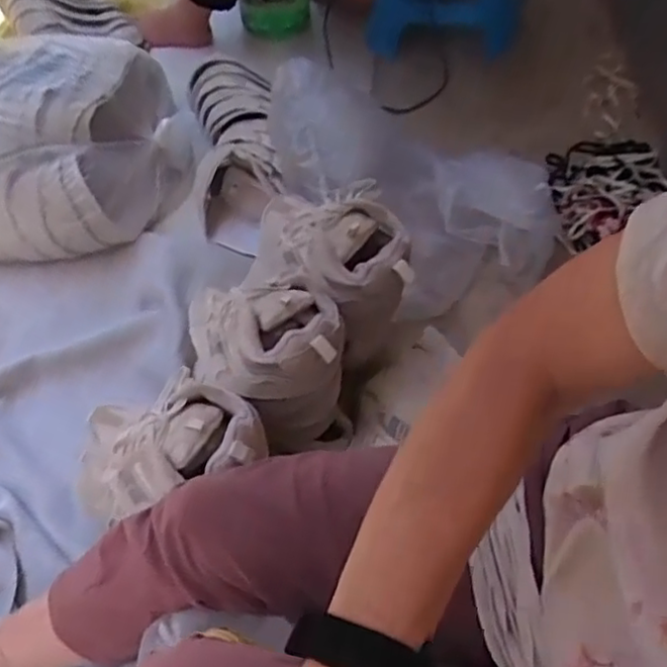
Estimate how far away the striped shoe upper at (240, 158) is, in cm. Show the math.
Endpoints: (226, 58), (248, 257)
Actual size ≈ 34.8 cm
Size in pixels = √((248 - 226)² + (257 - 58)²) = 200 px
Focal length ≈ 670 px
Distance from the camera = focal length × actual size / size in pixels = 670 × 34.8 / 200 = 116.6 cm
